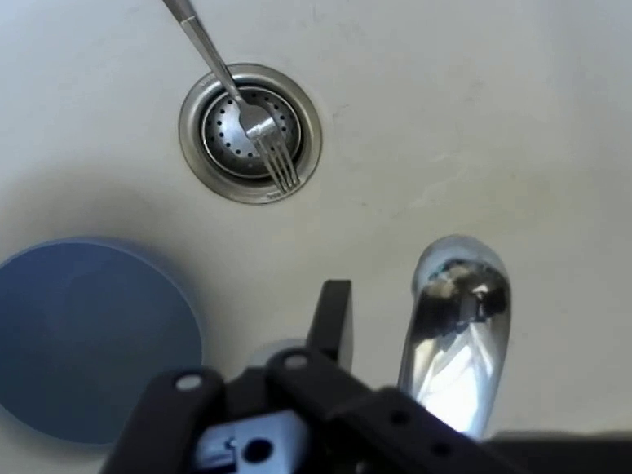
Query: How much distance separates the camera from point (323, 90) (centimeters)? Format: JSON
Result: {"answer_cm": 48.2}
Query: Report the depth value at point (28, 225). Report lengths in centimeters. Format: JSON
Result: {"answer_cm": 52.6}
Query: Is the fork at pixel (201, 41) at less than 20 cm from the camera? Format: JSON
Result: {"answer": false}
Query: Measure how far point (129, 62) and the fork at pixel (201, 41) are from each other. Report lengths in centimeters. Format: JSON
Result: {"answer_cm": 5.8}
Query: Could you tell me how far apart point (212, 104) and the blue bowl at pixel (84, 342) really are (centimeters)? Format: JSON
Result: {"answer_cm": 22.6}
